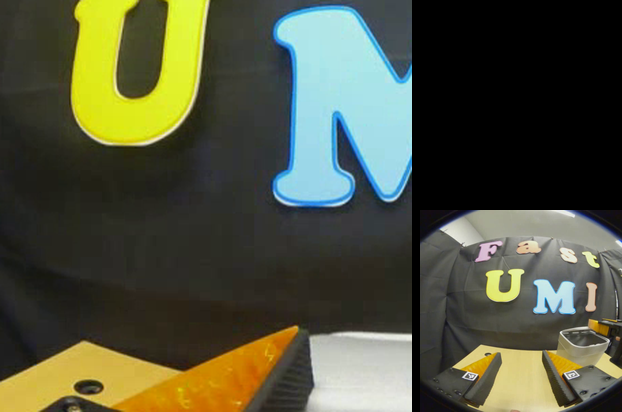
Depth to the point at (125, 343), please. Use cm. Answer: 80.7 centimetres
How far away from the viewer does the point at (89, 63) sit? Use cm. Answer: 69.7 centimetres
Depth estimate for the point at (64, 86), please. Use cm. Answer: 73.3 centimetres
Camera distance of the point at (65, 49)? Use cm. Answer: 72.6 centimetres
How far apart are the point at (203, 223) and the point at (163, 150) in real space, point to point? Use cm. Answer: 13.5 centimetres
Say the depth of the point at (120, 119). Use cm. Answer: 67.4 centimetres
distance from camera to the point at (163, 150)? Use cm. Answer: 65.8 centimetres
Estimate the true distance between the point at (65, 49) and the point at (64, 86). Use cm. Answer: 7.4 centimetres
